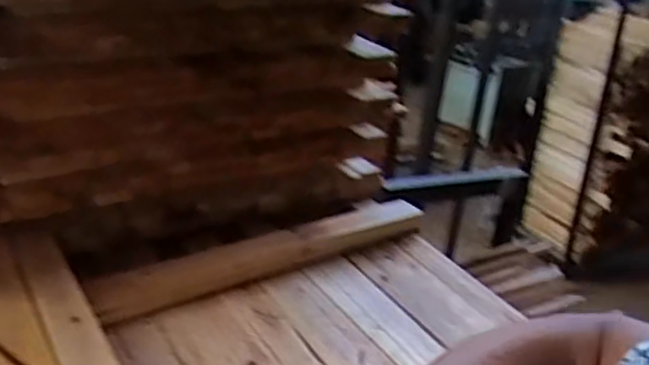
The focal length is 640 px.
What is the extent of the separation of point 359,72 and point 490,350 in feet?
1.856

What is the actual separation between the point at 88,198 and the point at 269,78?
0.850 ft

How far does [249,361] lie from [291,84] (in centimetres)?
36.0

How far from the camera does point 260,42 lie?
0.767 metres

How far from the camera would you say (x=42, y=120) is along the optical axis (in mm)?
676

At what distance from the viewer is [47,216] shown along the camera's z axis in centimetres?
69.7

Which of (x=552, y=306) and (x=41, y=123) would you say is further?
(x=552, y=306)

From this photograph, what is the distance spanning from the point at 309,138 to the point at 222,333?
0.981ft

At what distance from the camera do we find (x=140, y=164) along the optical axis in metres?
0.750

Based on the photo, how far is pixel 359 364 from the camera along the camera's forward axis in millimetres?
643

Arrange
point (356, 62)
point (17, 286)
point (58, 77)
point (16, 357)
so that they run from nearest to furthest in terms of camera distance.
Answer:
point (16, 357)
point (17, 286)
point (58, 77)
point (356, 62)

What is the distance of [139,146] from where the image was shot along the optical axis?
74.0 cm

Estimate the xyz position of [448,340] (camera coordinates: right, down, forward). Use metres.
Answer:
(0.134, 0.171, 0.694)

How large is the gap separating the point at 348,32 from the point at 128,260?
43.1cm

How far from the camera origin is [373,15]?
0.865 metres

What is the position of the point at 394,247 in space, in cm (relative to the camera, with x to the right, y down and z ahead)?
(9.1, 8.5, 83.4)

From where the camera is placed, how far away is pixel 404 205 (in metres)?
0.882

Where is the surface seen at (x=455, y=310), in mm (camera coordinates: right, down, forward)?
(152, 148, 741)

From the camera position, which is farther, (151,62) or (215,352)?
(151,62)

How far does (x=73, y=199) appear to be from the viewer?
71.2cm

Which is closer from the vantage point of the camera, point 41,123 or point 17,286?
point 17,286

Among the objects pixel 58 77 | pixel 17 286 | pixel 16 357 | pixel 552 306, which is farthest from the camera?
pixel 552 306

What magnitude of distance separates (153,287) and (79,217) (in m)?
0.122
